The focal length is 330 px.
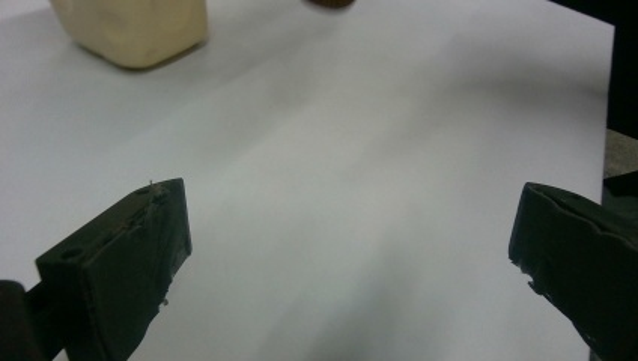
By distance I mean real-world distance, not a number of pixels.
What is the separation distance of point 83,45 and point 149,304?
255mm

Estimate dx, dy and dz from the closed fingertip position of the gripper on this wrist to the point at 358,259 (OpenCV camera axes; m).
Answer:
(0.010, 0.033, 0.050)

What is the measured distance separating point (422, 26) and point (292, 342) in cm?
33.7

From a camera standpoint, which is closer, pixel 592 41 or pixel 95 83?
pixel 95 83

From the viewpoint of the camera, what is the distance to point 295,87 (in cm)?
24.5

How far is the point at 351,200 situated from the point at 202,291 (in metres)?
0.090

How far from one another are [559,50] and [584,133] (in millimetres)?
152

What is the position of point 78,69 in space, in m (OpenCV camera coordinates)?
(-0.166, -0.077, 0.224)

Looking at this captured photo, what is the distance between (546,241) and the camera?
2.97 inches

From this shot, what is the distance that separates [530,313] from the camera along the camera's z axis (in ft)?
0.516

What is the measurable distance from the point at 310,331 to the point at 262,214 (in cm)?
6.3

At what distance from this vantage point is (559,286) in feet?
0.239

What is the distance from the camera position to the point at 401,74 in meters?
0.279

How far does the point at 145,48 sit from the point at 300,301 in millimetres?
193

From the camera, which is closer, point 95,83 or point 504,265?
point 504,265

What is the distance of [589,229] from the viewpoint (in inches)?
2.59

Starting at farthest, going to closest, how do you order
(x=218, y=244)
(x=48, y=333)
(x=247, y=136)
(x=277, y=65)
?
(x=277, y=65) → (x=247, y=136) → (x=218, y=244) → (x=48, y=333)

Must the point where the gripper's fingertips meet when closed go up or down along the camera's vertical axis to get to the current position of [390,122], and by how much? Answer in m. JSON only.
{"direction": "up", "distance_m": 0.048}

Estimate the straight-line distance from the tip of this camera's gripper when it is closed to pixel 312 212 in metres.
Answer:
0.066

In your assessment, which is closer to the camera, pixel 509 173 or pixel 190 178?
pixel 190 178

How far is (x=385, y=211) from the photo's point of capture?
0.602 ft

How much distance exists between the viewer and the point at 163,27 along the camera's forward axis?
0.218 m

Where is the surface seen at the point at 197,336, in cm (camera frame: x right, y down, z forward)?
(-4.8, 6.3, 13.1)

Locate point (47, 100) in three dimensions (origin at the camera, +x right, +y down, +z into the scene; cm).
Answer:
(-16.9, -5.0, 20.2)

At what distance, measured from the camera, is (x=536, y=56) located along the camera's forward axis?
1.120 feet

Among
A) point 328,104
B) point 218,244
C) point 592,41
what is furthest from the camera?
point 592,41

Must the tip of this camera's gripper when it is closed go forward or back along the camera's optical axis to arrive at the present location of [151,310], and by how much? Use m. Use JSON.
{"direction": "back", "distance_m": 0.041}
